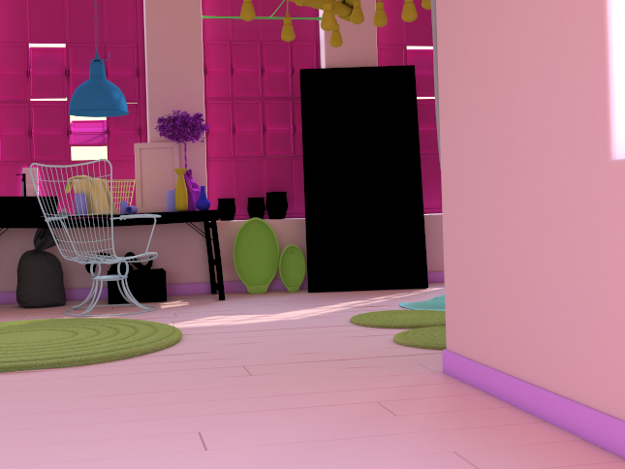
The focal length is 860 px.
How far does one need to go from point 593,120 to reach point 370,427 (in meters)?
1.32

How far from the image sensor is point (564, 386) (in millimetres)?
3078

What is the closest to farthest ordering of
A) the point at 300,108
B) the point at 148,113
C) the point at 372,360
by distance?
the point at 372,360 < the point at 148,113 < the point at 300,108

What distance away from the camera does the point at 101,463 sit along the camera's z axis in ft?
9.06

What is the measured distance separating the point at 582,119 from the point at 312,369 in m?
1.99

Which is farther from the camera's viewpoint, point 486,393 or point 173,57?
point 173,57

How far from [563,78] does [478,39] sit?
0.73 metres

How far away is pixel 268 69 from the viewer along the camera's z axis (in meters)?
8.67

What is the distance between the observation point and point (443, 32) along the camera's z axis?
4.01 m

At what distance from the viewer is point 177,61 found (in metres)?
8.25

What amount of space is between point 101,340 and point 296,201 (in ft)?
13.0

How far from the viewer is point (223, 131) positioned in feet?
28.1

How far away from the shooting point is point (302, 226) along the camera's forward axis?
8.57 m

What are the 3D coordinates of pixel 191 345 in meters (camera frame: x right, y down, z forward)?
(-0.73, 0.67, 5.17)

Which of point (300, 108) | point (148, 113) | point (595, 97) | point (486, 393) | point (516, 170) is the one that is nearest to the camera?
point (595, 97)

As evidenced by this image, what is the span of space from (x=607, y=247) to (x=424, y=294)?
16.6 feet

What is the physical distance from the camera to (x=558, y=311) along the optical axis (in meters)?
3.10

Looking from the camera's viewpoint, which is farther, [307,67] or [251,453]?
[307,67]

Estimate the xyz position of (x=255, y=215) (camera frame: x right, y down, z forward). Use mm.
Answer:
(-567, -188, 8479)

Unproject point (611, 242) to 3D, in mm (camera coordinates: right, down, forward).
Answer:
(943, 25, 2753)

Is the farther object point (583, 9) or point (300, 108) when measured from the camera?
point (300, 108)

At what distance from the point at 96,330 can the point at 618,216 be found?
3.80 metres

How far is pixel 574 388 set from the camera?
119 inches
